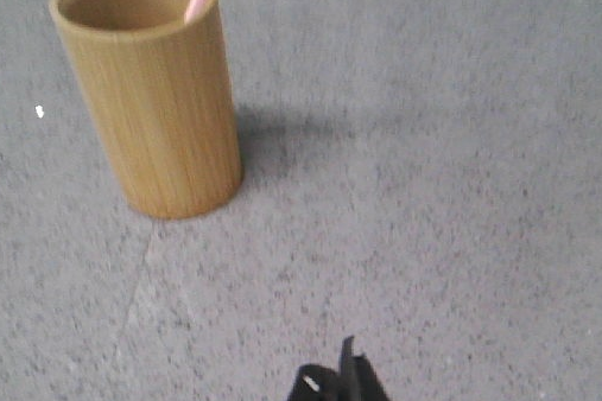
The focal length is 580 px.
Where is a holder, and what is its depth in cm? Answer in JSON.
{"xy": [157, 101], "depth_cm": 29.7}
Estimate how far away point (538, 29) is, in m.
0.505
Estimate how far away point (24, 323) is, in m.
0.324
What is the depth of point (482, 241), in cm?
35.7
